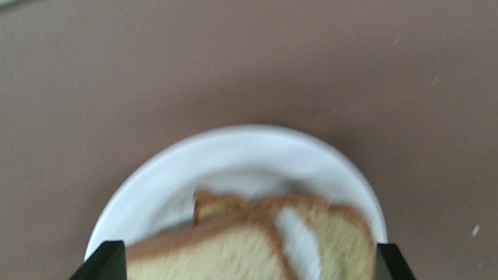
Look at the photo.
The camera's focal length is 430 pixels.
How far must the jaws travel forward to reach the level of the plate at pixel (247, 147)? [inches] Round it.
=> 6 in.
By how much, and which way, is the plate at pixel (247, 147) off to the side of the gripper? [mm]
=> Left 13 mm.
